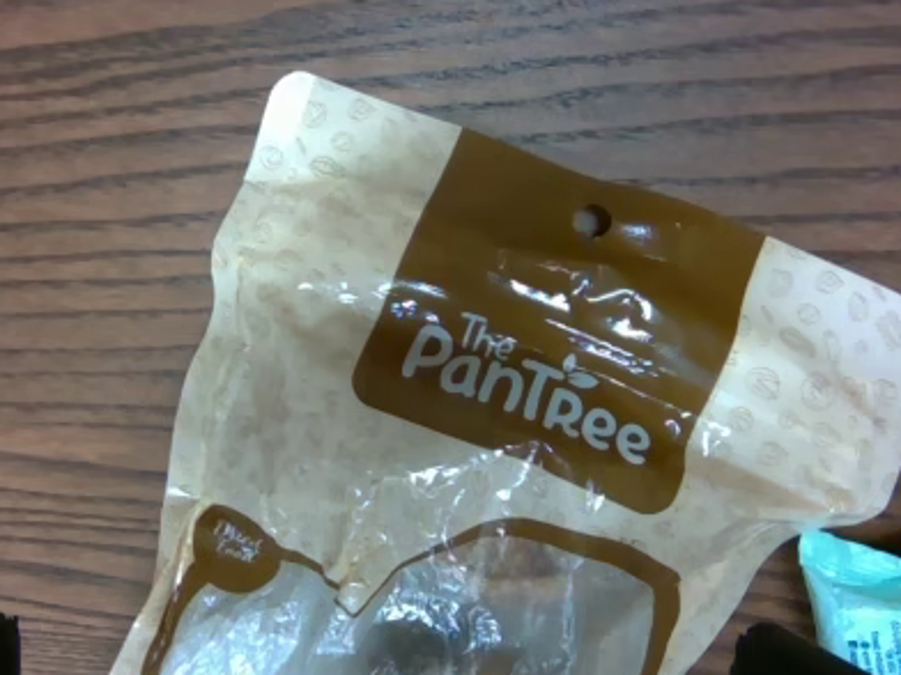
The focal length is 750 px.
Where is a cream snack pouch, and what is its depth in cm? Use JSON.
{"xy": [545, 391], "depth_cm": 15.2}
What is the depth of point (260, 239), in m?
0.168
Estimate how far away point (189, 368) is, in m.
0.183
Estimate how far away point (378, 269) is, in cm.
16.1
